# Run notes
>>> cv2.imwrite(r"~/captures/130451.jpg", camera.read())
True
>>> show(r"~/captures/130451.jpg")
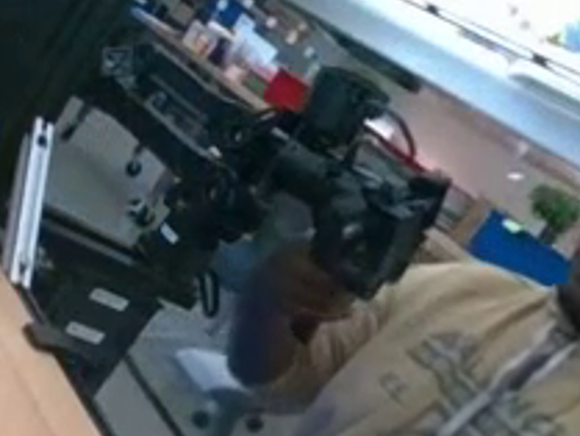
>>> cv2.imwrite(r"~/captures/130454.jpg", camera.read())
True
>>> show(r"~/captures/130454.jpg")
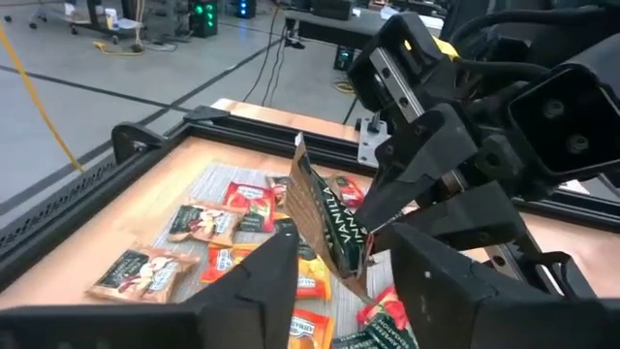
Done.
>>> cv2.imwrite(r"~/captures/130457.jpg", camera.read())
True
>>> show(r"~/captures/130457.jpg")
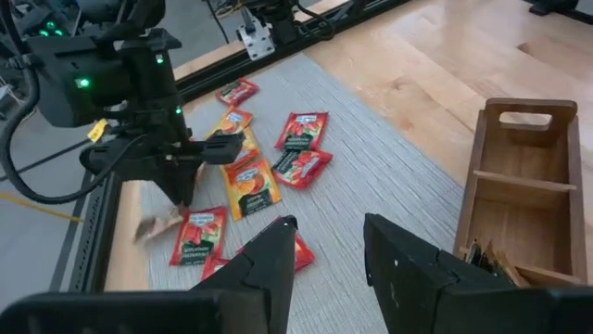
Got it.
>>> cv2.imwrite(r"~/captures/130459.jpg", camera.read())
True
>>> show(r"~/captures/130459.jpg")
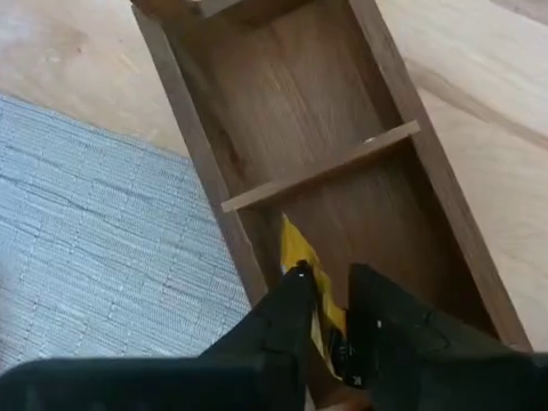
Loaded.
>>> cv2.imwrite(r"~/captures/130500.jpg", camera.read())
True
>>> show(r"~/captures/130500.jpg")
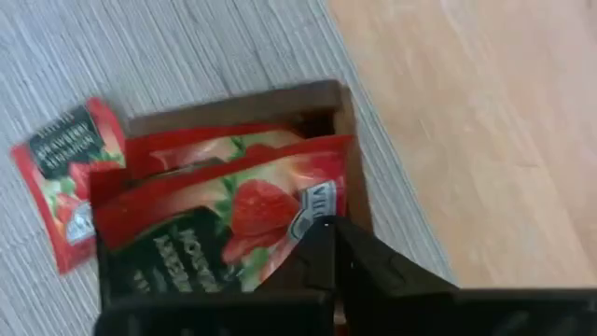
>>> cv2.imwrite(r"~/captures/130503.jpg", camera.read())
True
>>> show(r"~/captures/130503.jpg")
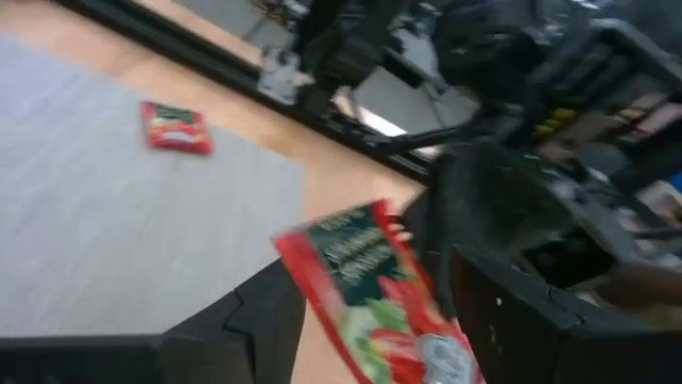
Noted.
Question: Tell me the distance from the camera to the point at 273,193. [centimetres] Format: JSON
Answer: {"answer_cm": 40}

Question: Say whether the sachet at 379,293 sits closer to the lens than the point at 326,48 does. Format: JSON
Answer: {"answer": true}

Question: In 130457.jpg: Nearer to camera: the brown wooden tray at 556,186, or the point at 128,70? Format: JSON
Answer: {"answer": "brown wooden tray at 556,186"}

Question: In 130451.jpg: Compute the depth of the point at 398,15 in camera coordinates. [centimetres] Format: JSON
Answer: {"answer_cm": 468}

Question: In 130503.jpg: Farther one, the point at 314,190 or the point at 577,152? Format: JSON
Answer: {"answer": "point at 314,190"}

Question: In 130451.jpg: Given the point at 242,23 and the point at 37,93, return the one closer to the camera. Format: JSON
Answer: {"answer": "point at 37,93"}

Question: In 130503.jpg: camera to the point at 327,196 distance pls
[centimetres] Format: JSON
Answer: {"answer_cm": 45}

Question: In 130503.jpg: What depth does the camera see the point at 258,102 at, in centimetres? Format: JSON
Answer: {"answer_cm": 50}

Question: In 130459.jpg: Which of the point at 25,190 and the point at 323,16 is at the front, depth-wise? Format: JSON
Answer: {"answer": "point at 323,16"}

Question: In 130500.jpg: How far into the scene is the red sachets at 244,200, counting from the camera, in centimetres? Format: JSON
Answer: {"answer_cm": 10}

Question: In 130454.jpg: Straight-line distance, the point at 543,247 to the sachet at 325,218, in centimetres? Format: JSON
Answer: {"answer_cm": 42}

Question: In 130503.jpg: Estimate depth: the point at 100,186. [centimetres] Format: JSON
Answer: {"answer_cm": 29}

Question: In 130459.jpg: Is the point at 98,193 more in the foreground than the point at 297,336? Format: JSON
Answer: {"answer": false}

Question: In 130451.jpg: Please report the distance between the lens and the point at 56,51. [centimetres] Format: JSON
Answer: {"answer_cm": 73}

